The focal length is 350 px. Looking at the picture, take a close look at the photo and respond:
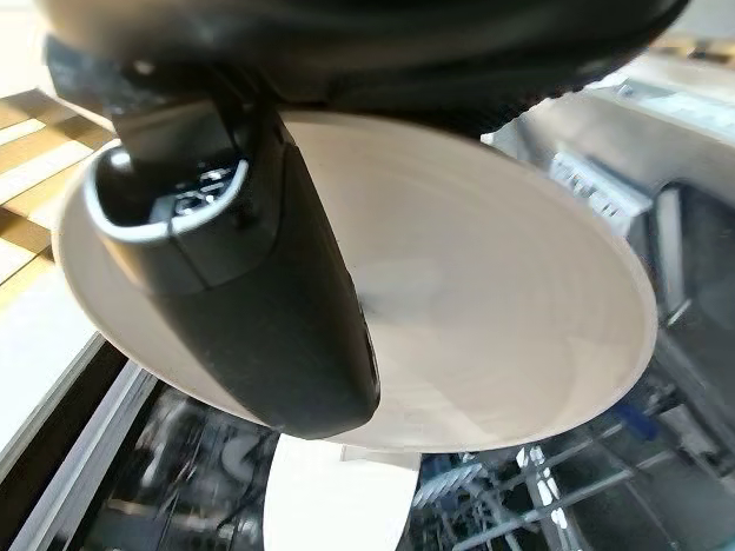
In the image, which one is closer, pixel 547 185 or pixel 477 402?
pixel 547 185

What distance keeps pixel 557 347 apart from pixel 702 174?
158mm

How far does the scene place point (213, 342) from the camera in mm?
61

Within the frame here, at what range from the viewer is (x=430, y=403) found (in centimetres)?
20.3

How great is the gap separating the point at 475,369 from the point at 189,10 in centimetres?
17.1

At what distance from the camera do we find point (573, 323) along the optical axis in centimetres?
13.0

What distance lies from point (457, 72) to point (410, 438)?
0.709ft

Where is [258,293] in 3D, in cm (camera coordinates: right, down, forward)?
(-1.7, 0.3, 5.6)

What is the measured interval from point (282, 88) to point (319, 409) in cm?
6.4

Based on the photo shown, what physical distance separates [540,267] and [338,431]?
0.263ft

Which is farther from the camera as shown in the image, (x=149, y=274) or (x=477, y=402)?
(x=477, y=402)

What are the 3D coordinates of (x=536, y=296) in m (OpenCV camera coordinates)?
(0.061, 0.008, 0.128)

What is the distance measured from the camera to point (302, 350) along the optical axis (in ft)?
0.222

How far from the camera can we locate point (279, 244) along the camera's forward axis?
0.054 meters

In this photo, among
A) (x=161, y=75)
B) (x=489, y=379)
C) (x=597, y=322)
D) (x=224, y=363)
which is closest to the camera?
(x=161, y=75)

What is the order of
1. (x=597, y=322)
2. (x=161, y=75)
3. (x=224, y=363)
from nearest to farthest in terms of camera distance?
(x=161, y=75)
(x=224, y=363)
(x=597, y=322)

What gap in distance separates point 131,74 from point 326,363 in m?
0.055

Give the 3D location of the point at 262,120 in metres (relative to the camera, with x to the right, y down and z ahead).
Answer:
(-0.015, -0.022, 0.051)

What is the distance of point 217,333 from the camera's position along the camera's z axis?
0.060 m

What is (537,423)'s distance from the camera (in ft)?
0.568

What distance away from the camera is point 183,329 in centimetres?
6.0

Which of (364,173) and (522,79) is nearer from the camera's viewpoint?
(522,79)

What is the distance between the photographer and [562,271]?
11.2cm
